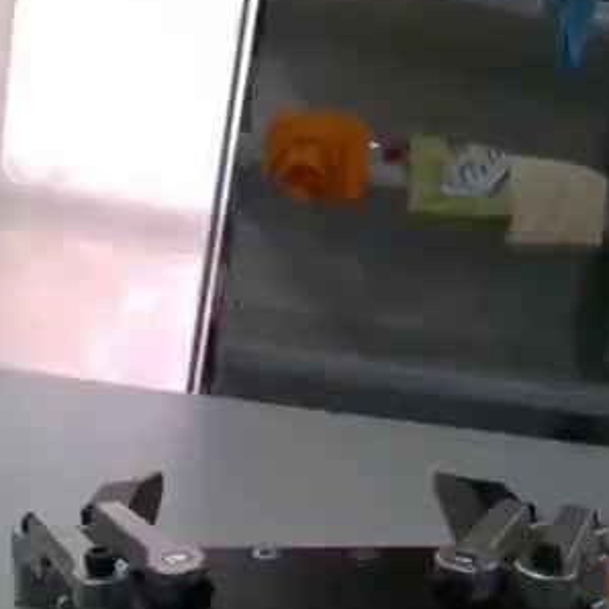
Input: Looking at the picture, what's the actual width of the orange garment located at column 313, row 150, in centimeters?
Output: about 18.7 centimeters
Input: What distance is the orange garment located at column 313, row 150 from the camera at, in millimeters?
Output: about 1140 millimeters
